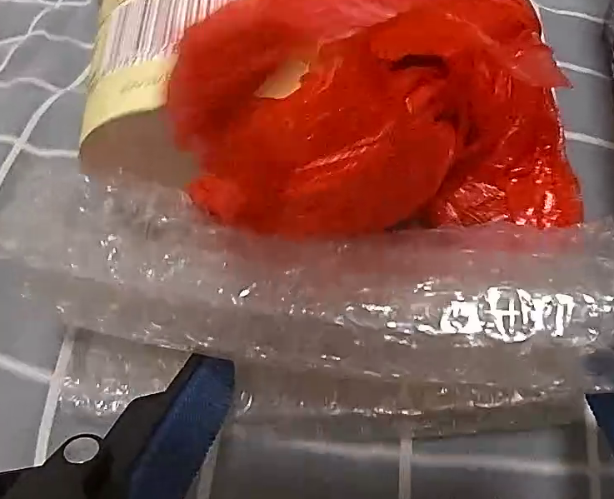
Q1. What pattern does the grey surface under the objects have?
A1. White grid lines

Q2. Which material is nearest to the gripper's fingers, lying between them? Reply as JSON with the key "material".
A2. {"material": "bubble wrap"}

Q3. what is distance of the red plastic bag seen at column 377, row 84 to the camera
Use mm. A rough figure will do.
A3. 84 mm

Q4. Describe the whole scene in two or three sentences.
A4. A crumpled red plastic bag lies against a pale yellow container with a barcode, with clear bubble wrap in front of them. Everything rests on a grey surface with white grid lines. Gripper fingers with blue pads reach in from the bottom of the view.

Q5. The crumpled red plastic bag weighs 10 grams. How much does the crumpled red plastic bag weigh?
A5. The crumpled red plastic bag weighs 10 grams.

